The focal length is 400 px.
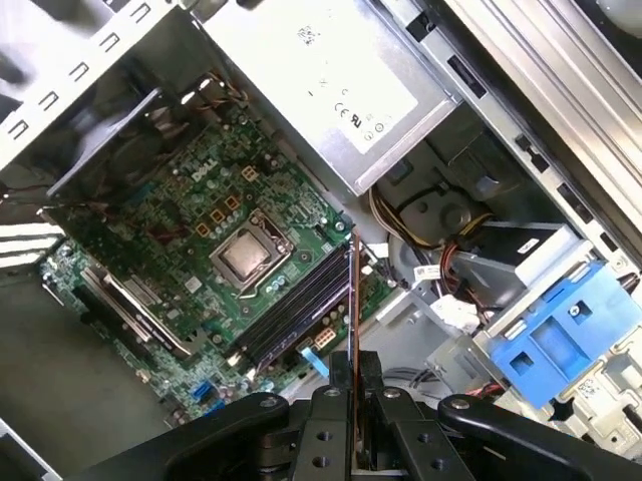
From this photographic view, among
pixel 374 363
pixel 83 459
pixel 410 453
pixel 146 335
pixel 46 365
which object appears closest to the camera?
pixel 410 453

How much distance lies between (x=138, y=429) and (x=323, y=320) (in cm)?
18.0

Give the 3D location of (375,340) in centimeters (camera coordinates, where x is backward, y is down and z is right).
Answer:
(-39.3, 9.5, 5.4)

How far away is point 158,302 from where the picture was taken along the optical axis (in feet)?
1.054

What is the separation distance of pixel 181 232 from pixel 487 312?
0.268 meters

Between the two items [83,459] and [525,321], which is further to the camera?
[83,459]

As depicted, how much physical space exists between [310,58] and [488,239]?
0.183 metres

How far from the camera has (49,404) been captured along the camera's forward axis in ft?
0.925

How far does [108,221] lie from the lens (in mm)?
365

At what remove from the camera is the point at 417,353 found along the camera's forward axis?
394 mm

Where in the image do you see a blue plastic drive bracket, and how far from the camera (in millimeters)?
(562, 321), 218 millimeters

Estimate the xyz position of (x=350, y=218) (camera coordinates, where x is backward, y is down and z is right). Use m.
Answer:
(-0.376, -0.024, 0.027)

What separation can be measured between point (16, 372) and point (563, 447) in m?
0.337

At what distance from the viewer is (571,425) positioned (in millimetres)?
228

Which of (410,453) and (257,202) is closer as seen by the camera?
(410,453)

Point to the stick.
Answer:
[353,321]

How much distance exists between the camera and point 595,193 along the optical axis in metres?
0.212

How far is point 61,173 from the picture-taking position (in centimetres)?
22.9

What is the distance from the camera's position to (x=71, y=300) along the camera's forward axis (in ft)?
1.214
